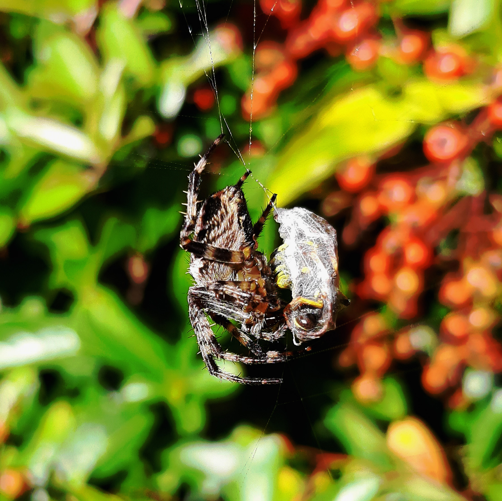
<question>The wrapped insect — how wide is it in reality? In mm, please. Roughly is fine.</question>
<answer>6 mm</answer>
<question>Depth reading at the spider?
Options: 10 mm | 19 mm | 77 mm | 38 mm</question>
<answer>77 mm</answer>
<question>The wrapped insect, length end to end? In mm, please. Roughly is fine.</question>
<answer>13 mm</answer>
<question>Checking: how far is the wrapped insect from my camera right now?
Options: 70 mm | 43 mm</question>
<answer>70 mm</answer>
